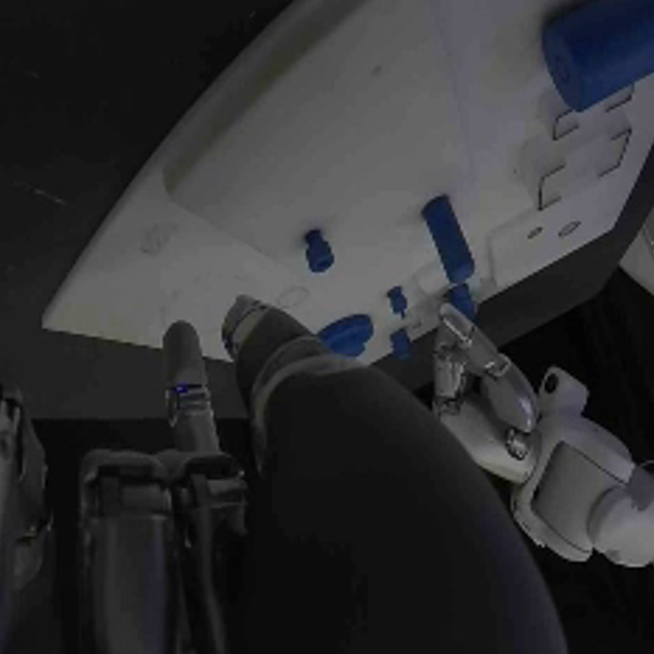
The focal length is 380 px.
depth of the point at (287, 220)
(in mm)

175 mm

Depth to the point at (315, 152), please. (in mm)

146 mm

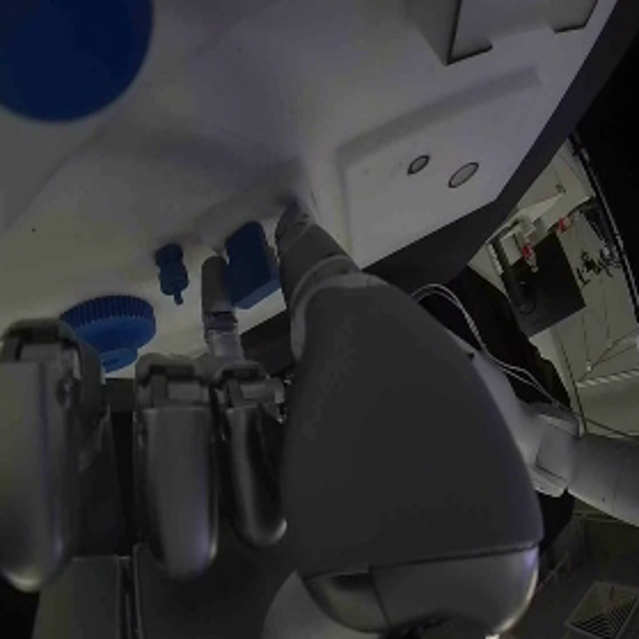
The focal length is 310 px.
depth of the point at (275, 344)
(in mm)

405 mm

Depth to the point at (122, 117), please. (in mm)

66 mm

